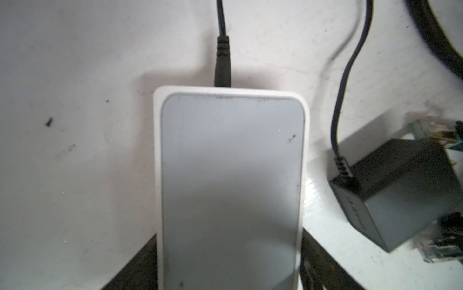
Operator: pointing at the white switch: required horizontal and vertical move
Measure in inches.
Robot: right: 0.0, up: 1.5
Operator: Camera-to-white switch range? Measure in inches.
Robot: 2.9
